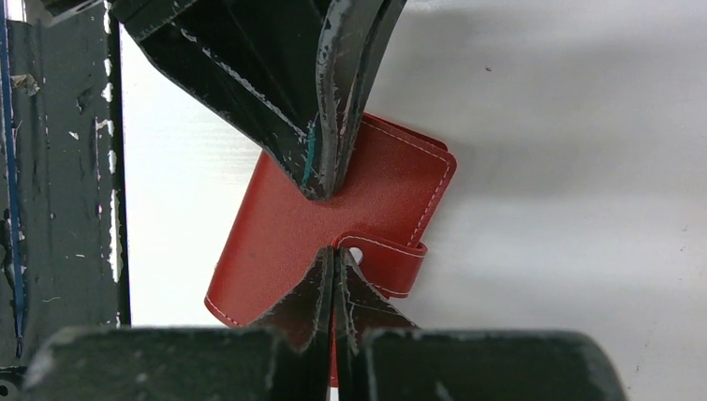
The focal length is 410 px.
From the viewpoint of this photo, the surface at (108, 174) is 0.198 m away.
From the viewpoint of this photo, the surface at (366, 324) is 0.079 m away.
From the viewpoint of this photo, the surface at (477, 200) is 0.174 m away.
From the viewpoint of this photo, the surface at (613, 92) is 0.163 m away.
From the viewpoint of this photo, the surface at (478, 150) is 0.172 m away.
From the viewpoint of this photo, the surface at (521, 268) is 0.173 m away.
